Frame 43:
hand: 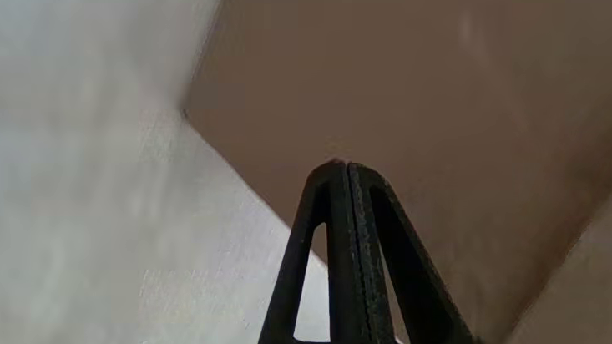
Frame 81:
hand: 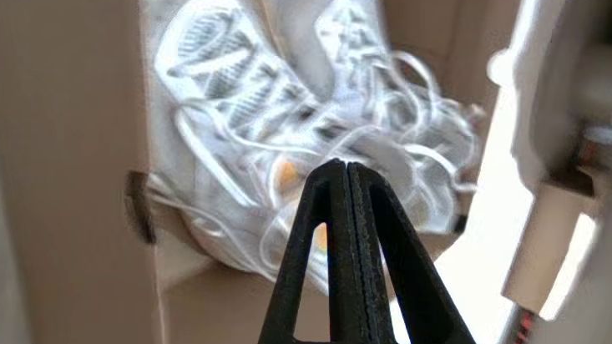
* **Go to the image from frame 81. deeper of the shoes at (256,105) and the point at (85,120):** the shoes at (256,105)
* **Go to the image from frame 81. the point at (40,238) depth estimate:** 9.8 in
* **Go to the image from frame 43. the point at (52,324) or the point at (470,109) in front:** the point at (470,109)
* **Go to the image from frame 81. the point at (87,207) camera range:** 8.6 in
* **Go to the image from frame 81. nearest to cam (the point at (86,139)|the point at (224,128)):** the point at (86,139)
